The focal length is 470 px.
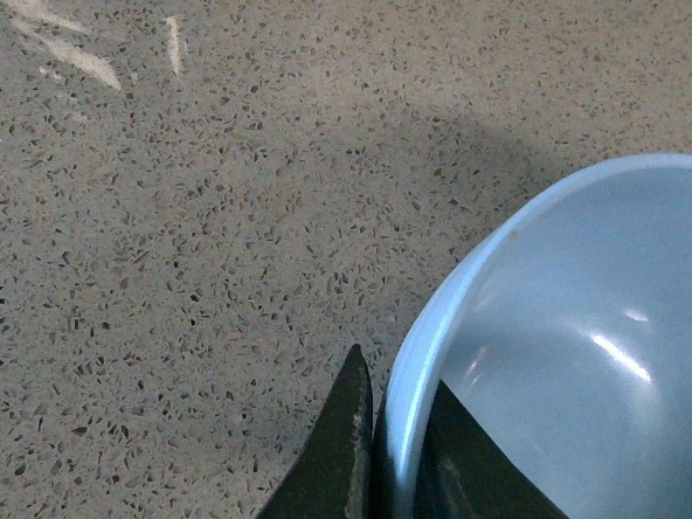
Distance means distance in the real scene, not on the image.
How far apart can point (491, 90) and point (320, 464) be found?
158 mm

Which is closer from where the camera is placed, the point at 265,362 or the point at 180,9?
the point at 265,362

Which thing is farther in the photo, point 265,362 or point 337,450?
point 265,362

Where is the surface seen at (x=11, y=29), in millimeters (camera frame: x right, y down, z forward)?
(-109, -75, 148)

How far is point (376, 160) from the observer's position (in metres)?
0.160

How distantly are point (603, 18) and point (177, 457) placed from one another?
0.770 feet

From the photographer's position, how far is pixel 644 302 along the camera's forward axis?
128mm

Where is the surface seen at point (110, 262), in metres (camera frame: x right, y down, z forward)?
(-0.068, 0.001, 0.133)

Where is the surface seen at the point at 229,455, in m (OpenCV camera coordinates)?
(-0.031, 0.053, 0.124)

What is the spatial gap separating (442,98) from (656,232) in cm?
8.8

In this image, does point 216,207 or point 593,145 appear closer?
point 216,207

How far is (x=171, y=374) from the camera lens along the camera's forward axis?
0.417ft

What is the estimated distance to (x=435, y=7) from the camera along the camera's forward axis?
0.611ft

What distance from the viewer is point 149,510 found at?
0.383 ft

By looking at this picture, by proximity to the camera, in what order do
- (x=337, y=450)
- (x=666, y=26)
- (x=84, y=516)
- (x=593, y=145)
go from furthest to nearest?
(x=666, y=26) > (x=593, y=145) > (x=84, y=516) > (x=337, y=450)

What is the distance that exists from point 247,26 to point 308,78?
0.098 feet

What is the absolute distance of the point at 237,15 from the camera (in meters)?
0.167

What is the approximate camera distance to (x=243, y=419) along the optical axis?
5.02 inches

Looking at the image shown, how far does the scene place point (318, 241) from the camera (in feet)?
0.482

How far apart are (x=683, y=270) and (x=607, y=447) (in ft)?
0.171

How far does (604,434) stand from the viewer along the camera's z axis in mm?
130

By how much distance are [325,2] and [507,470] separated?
171 millimetres

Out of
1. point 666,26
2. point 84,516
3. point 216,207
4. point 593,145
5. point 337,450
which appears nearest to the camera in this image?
point 337,450
